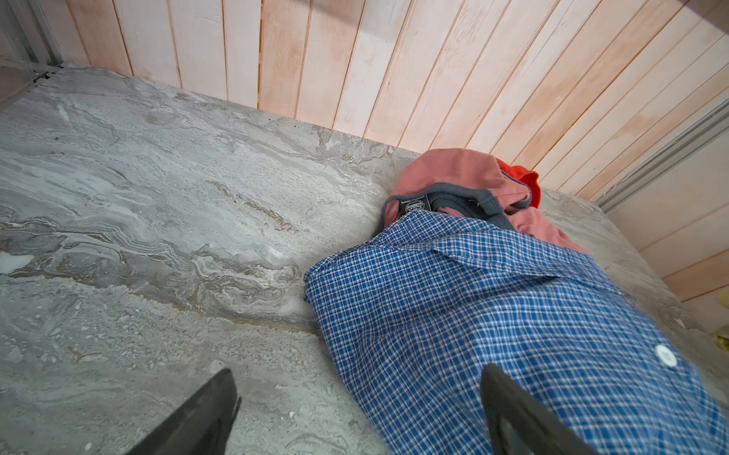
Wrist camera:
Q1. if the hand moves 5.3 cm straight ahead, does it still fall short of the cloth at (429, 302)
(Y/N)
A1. Y

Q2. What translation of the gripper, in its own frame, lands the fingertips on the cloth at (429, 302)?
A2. Right 6.0 cm, down 5.5 cm and forward 10.2 cm

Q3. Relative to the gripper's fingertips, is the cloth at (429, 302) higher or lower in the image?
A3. Higher

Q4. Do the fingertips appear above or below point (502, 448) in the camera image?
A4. Above

